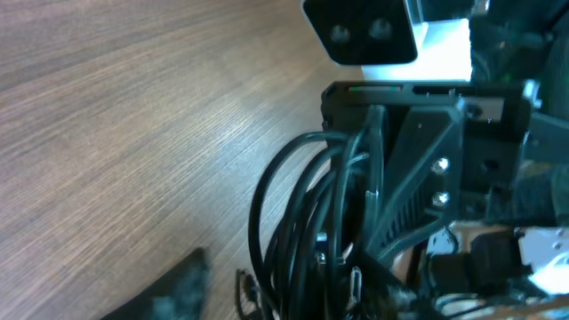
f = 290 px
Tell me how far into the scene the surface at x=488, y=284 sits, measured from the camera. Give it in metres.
0.38 metres
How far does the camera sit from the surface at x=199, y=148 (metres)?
0.33 metres
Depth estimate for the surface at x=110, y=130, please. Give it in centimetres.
28 centimetres
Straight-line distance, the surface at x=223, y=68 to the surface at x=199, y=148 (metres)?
0.13 metres
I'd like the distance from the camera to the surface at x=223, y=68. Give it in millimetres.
386 millimetres
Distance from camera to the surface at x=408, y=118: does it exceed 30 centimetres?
nope
